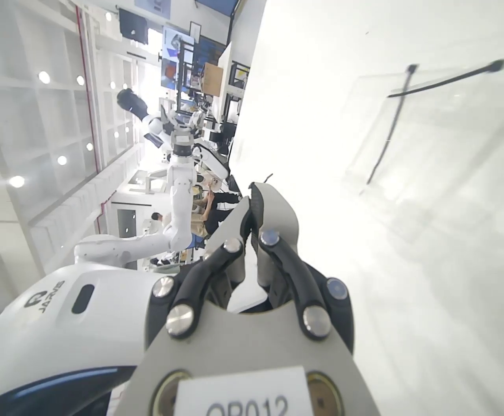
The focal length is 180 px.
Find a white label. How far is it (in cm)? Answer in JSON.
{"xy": [278, 392], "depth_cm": 4.3}
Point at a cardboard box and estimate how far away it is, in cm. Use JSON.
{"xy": [212, 75], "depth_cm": 152.8}
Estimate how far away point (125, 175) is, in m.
5.058
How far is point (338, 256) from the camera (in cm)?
20.8
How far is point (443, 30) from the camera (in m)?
0.140
